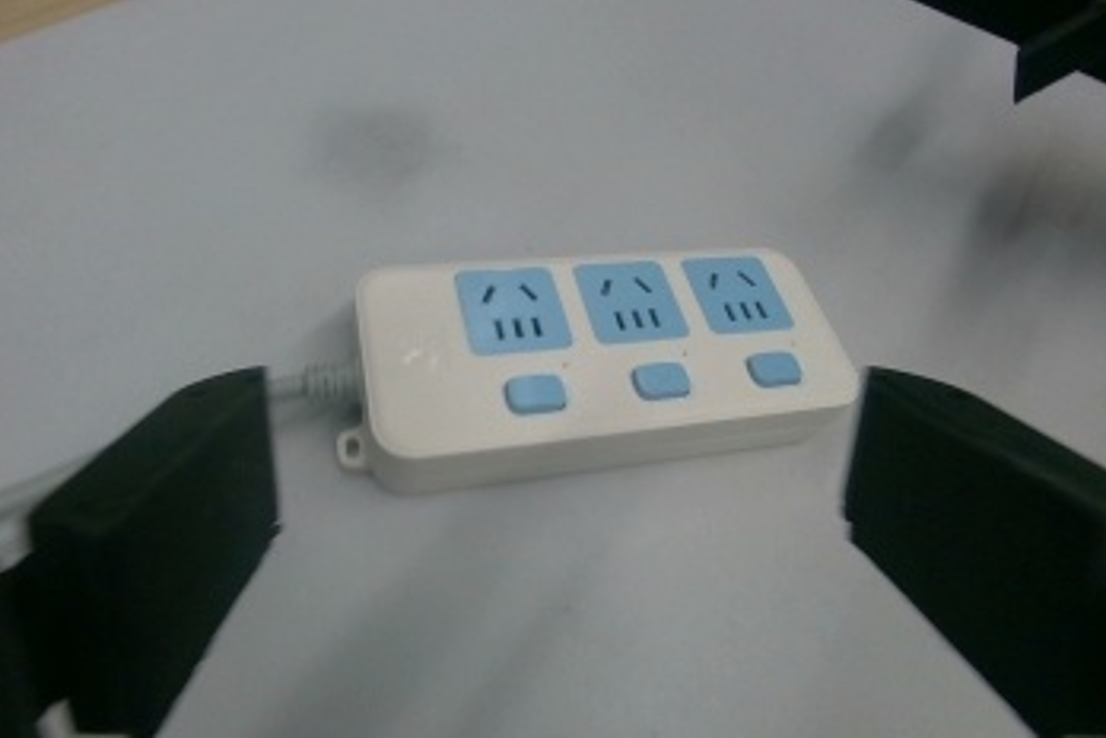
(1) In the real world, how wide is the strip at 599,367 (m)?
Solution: My estimate is 0.073 meters.
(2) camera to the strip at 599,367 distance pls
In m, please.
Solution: It's roughly 0.221 meters from the lens.
